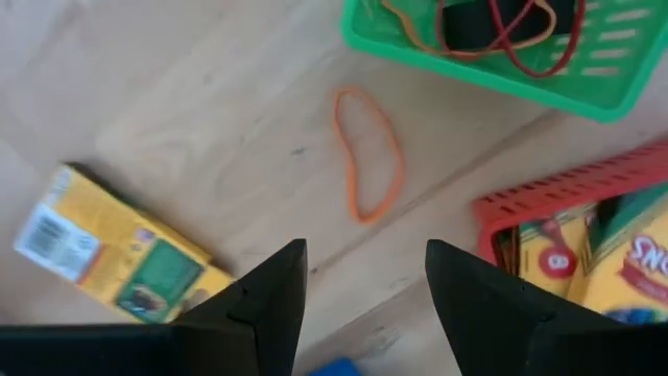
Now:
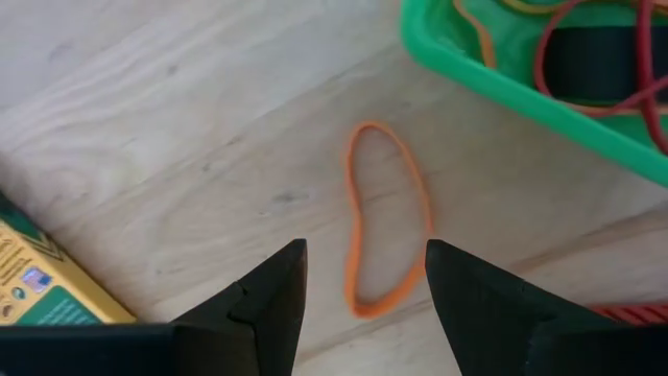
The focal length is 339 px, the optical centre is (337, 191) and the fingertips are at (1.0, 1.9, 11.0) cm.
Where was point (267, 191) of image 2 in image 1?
[286, 148]
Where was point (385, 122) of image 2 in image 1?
[354, 87]
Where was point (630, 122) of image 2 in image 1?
[501, 59]
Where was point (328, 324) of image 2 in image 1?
[342, 234]
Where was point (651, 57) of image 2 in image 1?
[499, 13]
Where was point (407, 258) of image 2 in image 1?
[388, 177]
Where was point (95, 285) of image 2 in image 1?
[181, 237]
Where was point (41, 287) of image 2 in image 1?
[149, 241]
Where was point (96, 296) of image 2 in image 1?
[184, 241]
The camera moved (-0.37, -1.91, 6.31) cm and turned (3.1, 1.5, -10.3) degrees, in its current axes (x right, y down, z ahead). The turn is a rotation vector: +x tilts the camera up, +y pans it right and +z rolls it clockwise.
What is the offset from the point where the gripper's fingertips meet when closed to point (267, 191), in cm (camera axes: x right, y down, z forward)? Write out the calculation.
Same point in image 1: (286, 148)
Lens distortion: small
With the camera's turn undone = (286, 148) rotated by (-3.1, -1.5, 10.3) degrees = (284, 157)
Shift in y = 157 − 191 = -34 px
Pixels from centre = 157 − 191 = -34 px
Depth = (focal length × move down − pixels from centre × move ahead) / shift = (339 × (-1.91) − (-34) × 6.31) / (-34) = (-647.49 − (-214.54)) / (-34) = -432.95 / (-34) = 12.7 cm
Right of the camera = (x − centre x) × depth / focal length = (267 − 337) × 12.7 / 339 = -2.6 cm
Down from the camera = (y − centre y) × depth / focal length = (191 − 191) × 12.7 / 339 = 0.0 cm
Offset = (right, down, depth) − fingertips = (-2.6, 0.0, 12.7) − (1.0, 1.9, 11.0) = (-3.6, -1.9, 1.7) cm
Between the fingers? no
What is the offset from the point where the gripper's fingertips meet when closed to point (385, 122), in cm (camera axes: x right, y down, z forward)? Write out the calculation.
Same point in image 1: (354, 87)
Lens distortion: small
With the camera's turn undone = (354, 87) rotated by (-3.1, -1.5, 10.3) degrees = (361, 111)
Shift in x = 361 − 385 = -24 px
Pixels from centre = 361 − 337 = 24 px
Depth = (focal length × move right − pixels from centre × move ahead) / shift = (339 × (-0.37) − 24 × 6.31) / (-24) = (-125.43 − 151.44) / (-24) = -276.87 / (-24) = 11.5 cm
Right of the camera = (x − centre x) × depth / focal length = (385 − 337) × 11.5 / 339 = 1.6 cm
Down from the camera = (y − centre y) × depth / focal length = (122 − 191) × 11.5 / 339 = -2.3 cm
Offset = (right, down, depth) − fingertips = (1.6, -2.3, 11.5) − (1.0, 1.9, 11.0) = (0.6, -4.2, 0.5) cm
Between the fingers? no
